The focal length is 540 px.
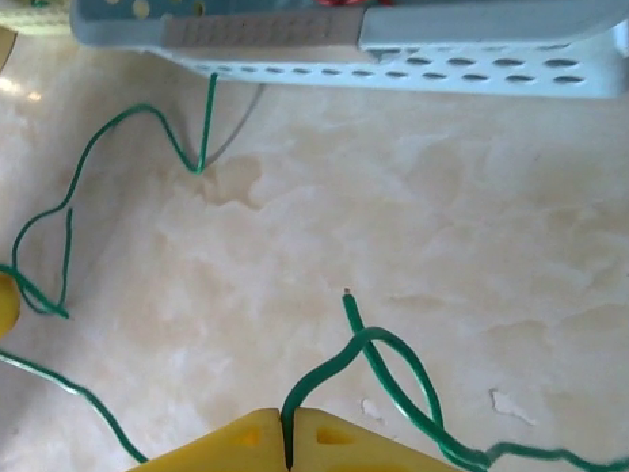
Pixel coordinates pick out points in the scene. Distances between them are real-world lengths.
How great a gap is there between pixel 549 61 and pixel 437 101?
63 mm

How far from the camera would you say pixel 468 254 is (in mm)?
203

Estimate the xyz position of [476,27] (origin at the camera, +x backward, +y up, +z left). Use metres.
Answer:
(-0.125, 0.048, -0.037)

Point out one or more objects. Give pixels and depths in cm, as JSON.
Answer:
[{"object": "knot", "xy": [484, 455], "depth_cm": 18.7}]

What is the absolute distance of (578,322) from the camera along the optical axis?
0.18m

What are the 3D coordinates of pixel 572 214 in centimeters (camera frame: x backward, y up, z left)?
(-18.6, 0.7, -8.7)

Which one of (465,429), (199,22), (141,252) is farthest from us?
(141,252)

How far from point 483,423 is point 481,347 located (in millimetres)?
27

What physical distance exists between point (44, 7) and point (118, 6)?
104mm

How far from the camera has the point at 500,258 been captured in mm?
196

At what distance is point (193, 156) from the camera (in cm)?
28.6

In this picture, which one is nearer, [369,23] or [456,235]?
[369,23]

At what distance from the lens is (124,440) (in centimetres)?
28.6

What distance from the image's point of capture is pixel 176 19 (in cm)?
18.0

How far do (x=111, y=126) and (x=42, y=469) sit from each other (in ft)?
0.72

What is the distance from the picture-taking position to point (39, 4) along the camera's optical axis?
0.29 meters

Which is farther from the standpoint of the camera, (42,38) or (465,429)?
(42,38)

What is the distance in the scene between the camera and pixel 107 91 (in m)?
0.34
